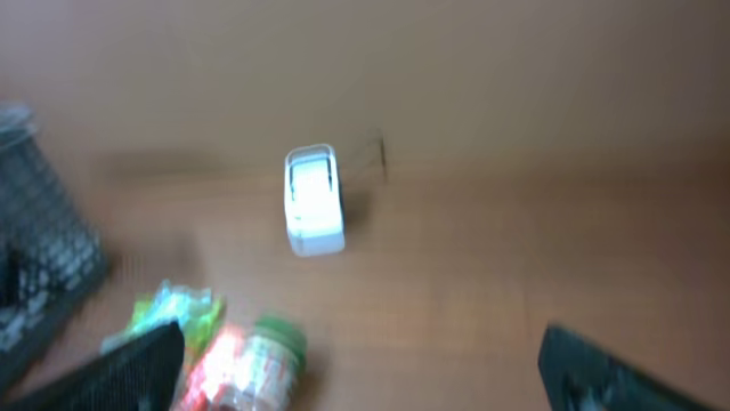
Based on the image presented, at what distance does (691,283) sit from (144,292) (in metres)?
0.761

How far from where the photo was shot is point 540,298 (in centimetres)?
44.9

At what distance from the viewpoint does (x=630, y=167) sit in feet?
1.958

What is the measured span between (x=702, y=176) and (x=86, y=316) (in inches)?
38.55

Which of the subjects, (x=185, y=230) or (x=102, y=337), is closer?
(x=102, y=337)

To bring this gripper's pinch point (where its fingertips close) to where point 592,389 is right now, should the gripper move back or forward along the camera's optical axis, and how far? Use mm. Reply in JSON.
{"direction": "back", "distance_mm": 21}

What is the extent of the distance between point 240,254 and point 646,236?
1.978 ft

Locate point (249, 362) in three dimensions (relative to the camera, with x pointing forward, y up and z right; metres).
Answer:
(0.390, -0.167, -0.119)

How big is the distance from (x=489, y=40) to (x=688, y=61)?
0.287 m

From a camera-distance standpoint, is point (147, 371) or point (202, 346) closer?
point (147, 371)

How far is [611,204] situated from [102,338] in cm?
78.0

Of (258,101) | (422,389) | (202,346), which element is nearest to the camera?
(422,389)

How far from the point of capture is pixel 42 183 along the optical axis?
561mm

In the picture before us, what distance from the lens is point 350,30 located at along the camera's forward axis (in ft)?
1.902

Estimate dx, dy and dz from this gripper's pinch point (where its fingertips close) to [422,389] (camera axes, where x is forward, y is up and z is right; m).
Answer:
(0.300, -0.164, 0.066)

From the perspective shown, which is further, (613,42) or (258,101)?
(258,101)

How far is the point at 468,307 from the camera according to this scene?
460 mm

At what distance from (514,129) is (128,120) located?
76.2 centimetres

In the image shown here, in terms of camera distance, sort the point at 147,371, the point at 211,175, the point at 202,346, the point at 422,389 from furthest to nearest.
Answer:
the point at 211,175, the point at 202,346, the point at 422,389, the point at 147,371

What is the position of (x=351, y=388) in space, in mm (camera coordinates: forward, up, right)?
(412, -206, -11)

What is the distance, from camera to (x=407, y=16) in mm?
553

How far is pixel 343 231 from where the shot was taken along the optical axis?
23.85 inches

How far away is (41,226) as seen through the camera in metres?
0.559

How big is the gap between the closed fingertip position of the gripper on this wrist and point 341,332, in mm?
398

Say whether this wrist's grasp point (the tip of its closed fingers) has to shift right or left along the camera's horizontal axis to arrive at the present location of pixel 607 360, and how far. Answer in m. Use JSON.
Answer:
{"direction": "right", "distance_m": 0.048}

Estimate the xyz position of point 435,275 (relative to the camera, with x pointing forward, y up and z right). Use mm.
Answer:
(510, -98, 101)

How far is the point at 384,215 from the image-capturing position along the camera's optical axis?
0.628m
